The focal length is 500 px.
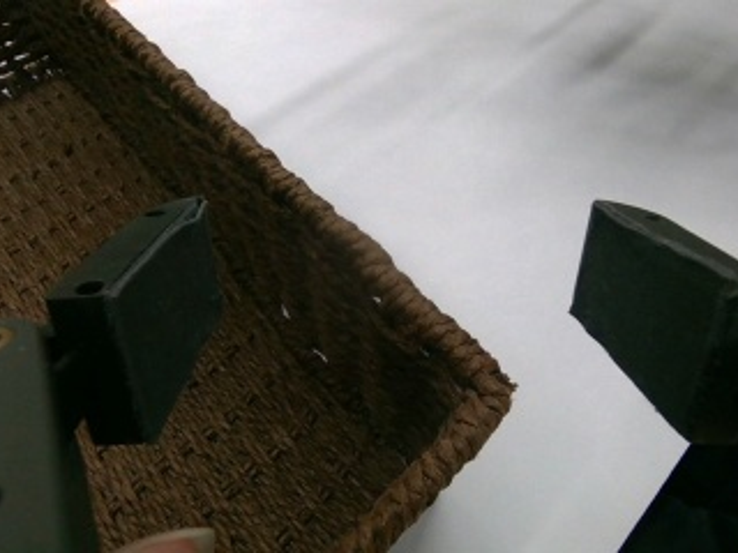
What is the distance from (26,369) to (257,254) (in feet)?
0.484

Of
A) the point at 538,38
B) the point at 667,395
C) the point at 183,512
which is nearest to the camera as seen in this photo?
the point at 667,395

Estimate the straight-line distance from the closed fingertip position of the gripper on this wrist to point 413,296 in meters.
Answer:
0.020

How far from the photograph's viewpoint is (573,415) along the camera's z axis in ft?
0.755

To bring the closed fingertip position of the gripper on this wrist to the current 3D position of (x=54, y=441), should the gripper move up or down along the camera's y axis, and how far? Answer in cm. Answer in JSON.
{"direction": "down", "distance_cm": 2.3}

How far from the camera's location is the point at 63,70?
344 millimetres

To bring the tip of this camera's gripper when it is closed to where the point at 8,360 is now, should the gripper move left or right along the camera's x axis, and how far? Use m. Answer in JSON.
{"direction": "left", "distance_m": 0.053}

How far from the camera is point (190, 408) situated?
22.3 cm

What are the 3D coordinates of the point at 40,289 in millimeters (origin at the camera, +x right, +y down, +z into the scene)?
(-170, 7, 257)

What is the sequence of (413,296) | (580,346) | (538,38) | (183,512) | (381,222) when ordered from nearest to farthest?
1. (413,296)
2. (183,512)
3. (580,346)
4. (381,222)
5. (538,38)

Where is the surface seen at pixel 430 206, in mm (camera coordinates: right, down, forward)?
(36, -42, 297)

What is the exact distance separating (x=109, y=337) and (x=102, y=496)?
16.8 cm

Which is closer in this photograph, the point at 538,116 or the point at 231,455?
the point at 231,455

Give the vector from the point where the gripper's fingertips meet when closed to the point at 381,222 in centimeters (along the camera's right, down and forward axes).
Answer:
(0.3, -2.7, 18.2)

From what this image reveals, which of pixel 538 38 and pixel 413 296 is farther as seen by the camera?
pixel 538 38

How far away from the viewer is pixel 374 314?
140 mm

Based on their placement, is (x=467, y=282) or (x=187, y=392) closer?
(x=187, y=392)

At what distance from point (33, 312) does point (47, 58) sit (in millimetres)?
201

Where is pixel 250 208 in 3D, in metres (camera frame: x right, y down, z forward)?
(-0.042, -0.024, 0.178)

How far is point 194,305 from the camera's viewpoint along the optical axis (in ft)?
0.319

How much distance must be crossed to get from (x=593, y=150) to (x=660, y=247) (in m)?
0.274

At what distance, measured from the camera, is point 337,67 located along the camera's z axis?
36.7 centimetres

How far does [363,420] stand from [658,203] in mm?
225

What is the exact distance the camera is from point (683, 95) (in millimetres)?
362

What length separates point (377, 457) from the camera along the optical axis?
0.215 metres

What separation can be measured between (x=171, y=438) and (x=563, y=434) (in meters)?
0.174

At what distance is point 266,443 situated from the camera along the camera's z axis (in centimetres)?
21.6
